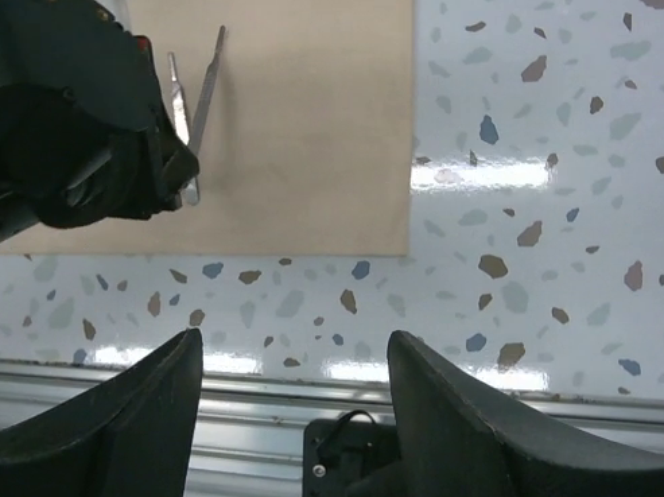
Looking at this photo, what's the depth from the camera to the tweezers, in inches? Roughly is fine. Approx. 17 in.
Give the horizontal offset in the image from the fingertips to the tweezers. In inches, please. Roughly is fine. 3 in left.
